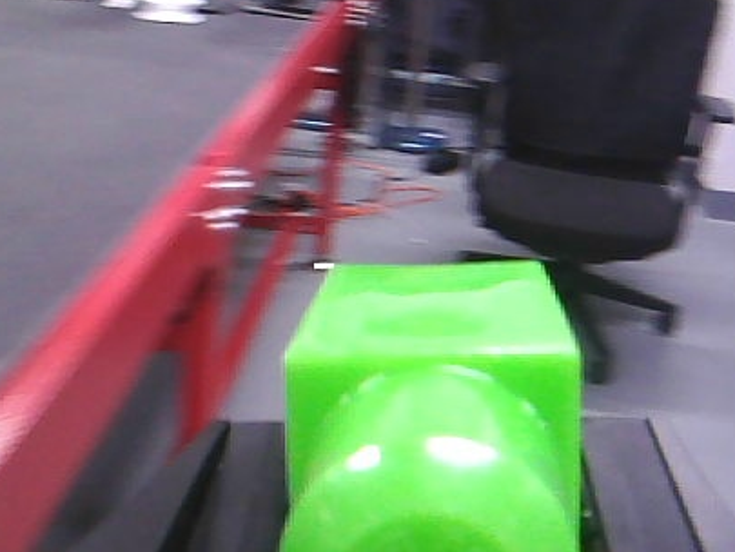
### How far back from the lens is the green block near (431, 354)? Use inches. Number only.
3.7

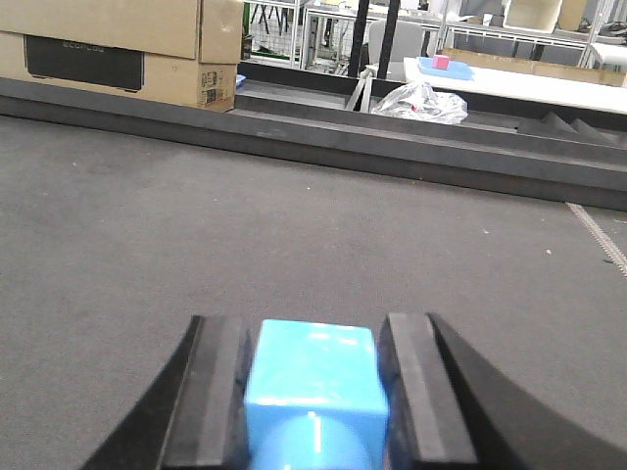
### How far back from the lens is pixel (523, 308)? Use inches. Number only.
23.9

